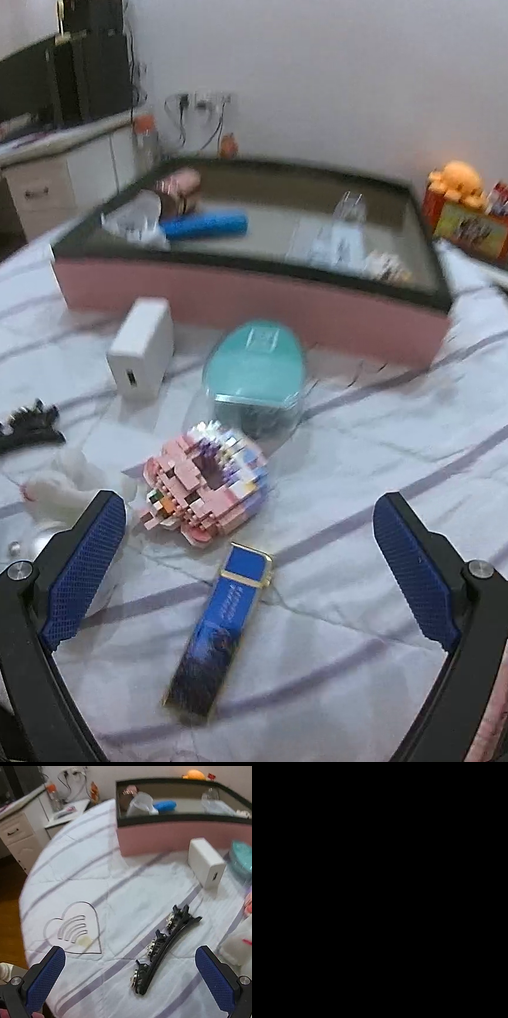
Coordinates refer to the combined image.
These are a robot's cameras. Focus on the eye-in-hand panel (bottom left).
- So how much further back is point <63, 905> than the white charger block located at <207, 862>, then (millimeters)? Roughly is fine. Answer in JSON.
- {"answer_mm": 25}
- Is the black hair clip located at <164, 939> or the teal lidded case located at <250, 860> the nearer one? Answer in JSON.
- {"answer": "black hair clip"}
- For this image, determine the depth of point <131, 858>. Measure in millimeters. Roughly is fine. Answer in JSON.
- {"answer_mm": 211}
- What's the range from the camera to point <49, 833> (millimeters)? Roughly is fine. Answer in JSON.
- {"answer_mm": 1054}
